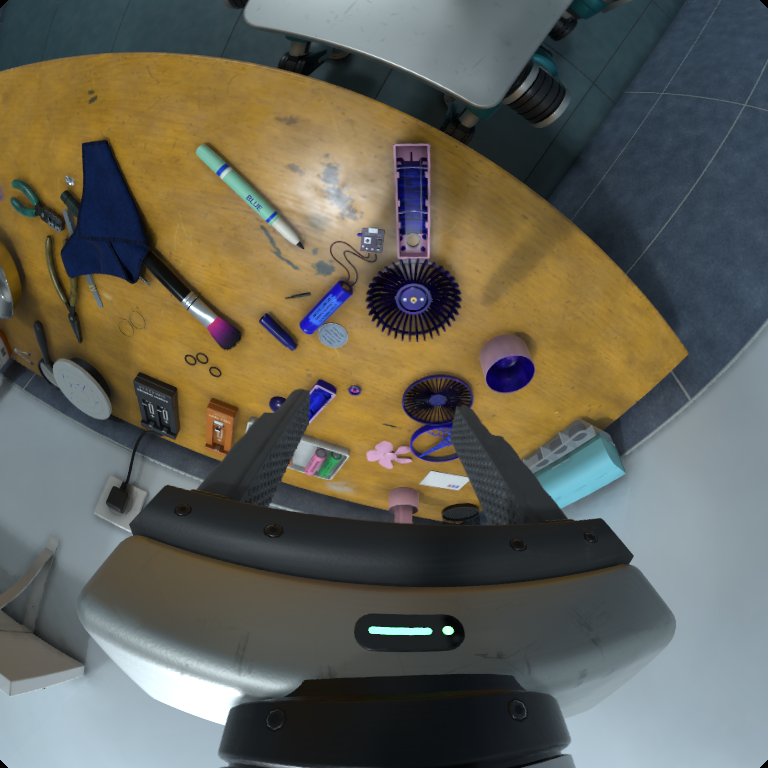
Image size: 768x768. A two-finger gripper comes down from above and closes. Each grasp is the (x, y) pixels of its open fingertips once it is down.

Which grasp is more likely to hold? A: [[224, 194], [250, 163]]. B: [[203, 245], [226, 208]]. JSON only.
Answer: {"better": "A", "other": "misses"}

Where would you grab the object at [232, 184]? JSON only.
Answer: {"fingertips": [[241, 207], [264, 180]]}

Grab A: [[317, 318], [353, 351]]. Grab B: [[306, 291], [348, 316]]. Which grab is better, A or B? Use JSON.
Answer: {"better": "B", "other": "finger_hits_object"}

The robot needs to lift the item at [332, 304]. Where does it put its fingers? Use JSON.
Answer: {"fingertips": [[314, 287], [346, 312]]}

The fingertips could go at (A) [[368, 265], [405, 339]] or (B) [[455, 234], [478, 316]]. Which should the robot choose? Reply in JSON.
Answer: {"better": "A", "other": "slips"}

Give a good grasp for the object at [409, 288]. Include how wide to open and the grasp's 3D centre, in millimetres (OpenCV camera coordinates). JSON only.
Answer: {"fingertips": [[363, 260], [443, 242]], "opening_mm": 72, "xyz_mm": [17, -116, 266]}

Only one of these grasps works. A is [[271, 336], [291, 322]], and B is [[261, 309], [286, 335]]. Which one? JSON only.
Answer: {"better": "A", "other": "finger_hits_object"}

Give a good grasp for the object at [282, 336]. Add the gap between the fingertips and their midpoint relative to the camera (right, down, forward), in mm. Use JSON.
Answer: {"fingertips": [[272, 338], [291, 319]], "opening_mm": 37, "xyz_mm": [-110, -58, 331]}

